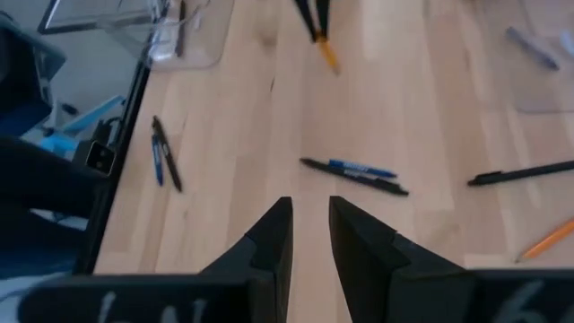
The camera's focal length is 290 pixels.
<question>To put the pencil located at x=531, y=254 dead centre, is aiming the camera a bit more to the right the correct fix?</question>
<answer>yes</answer>
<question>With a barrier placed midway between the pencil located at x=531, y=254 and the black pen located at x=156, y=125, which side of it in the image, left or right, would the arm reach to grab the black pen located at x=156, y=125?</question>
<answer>left</answer>
